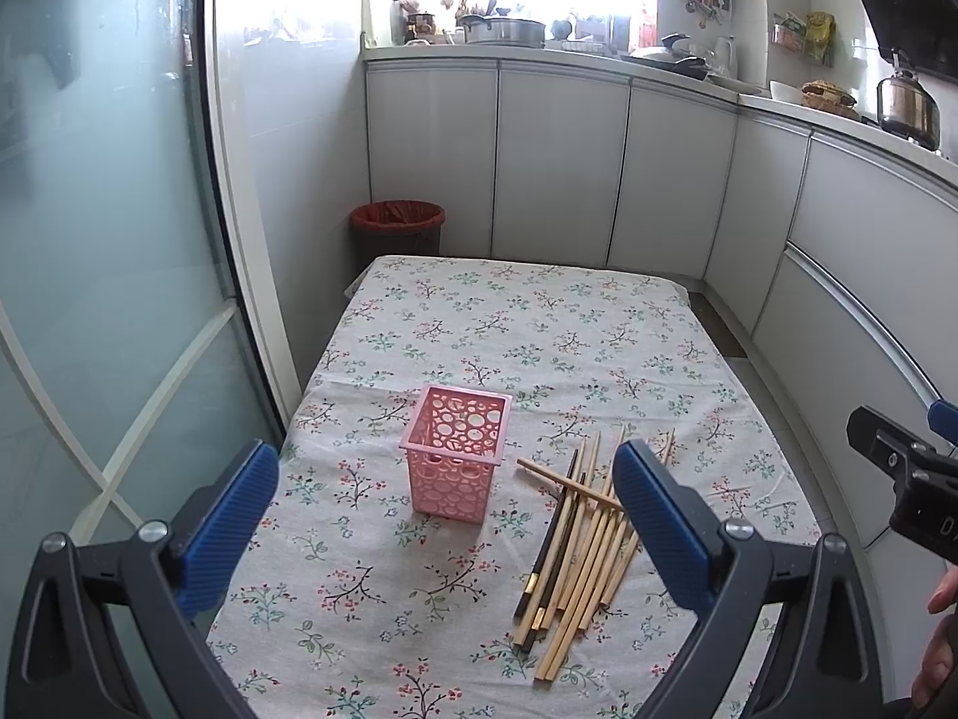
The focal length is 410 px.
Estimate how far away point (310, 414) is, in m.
0.45
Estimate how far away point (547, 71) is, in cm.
96.9
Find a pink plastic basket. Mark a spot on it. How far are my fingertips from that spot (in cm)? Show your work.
Where the fingertips would meet: at (443, 436), depth ≈ 13.1 cm
Pink plastic basket: at (452, 470), depth ≈ 30.0 cm
Ahead = object depth - fingertip depth = 30.0 - 13.1 = 16.9 cm
Right of the fingertips ≈ 0.7 cm
Down from the fingertips ≈ 7.2 cm
Distance = √(ahead² + right² + down²) = √(16.9² + 0.7² + 7.2²) = 18.4 cm
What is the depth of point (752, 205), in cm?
92.7
